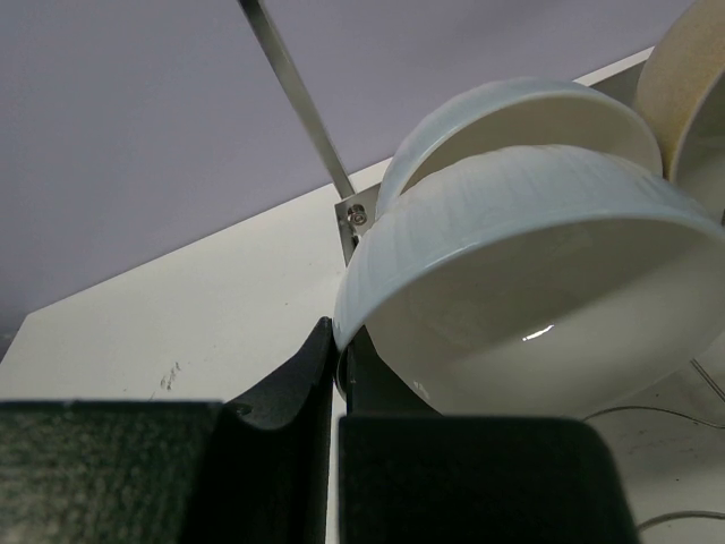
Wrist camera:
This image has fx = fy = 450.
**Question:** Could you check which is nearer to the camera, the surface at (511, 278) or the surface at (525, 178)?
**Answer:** The surface at (525, 178)

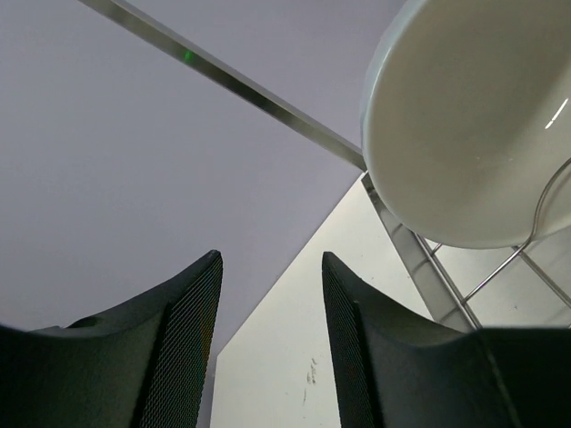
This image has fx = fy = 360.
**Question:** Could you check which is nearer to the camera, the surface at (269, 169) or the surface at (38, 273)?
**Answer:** The surface at (269, 169)

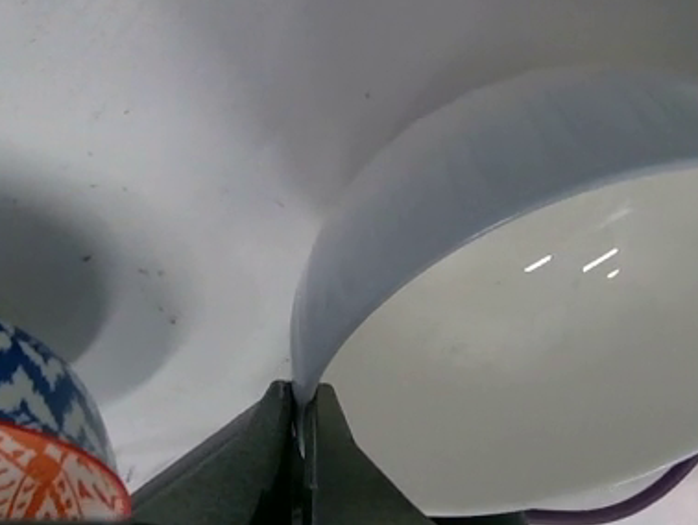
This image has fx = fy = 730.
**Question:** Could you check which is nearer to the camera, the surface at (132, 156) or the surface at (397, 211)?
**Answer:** The surface at (397, 211)

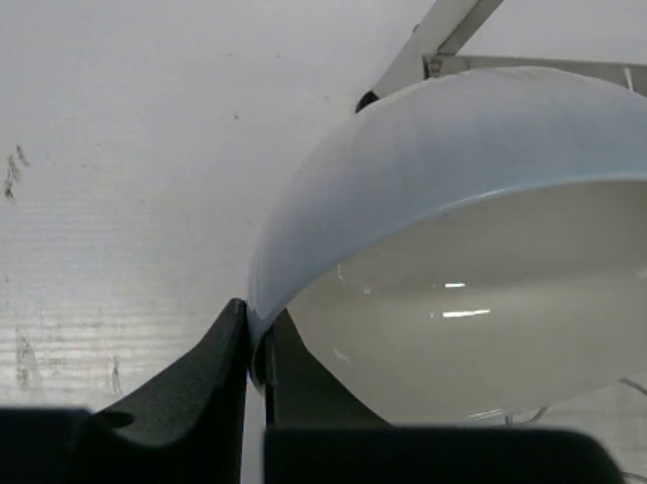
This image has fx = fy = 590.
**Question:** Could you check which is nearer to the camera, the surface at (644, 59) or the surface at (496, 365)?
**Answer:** The surface at (496, 365)

